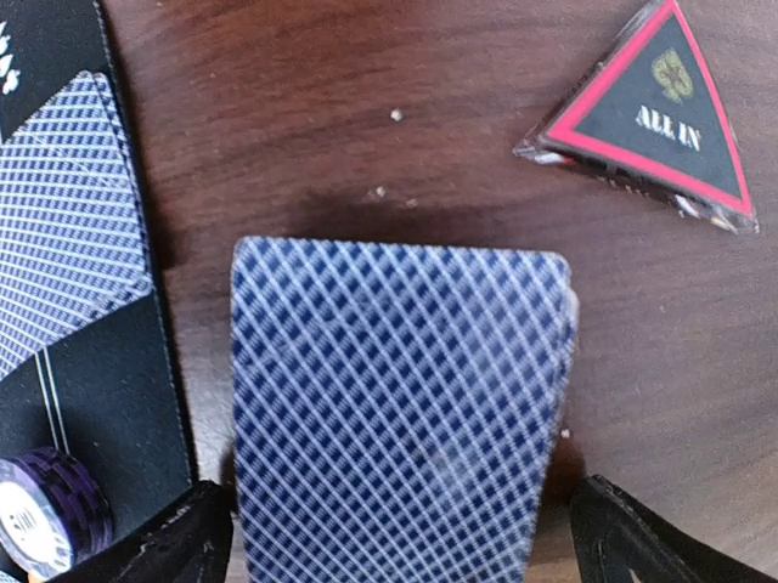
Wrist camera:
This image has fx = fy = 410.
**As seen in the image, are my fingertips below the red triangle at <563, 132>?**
Yes.

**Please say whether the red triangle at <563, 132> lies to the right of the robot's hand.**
Yes.

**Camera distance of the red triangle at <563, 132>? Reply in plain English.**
It's 76mm away.

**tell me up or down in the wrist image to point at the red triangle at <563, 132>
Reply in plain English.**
Up, in its own frame.

